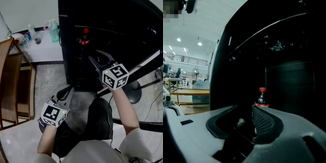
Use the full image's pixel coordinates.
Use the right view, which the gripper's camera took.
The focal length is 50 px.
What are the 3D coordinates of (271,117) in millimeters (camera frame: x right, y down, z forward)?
(38, 53, 62)

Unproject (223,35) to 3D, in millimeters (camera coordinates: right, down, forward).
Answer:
(-85, -184, 157)

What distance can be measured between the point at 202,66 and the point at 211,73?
23.999 feet

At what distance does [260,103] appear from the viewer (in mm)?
189

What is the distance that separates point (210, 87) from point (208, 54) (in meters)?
7.87

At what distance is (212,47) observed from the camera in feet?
15.14

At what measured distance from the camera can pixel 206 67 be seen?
17.947ft

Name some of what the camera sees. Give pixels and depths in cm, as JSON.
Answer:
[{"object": "red cap", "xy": [262, 90], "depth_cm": 20.5}]

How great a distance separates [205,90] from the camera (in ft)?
2.17

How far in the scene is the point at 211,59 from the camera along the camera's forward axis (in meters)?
5.35

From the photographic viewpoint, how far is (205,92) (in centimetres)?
50.5

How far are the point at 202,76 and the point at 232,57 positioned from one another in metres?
6.87

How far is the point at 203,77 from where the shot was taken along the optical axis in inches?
200.08

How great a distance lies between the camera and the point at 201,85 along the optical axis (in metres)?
0.66
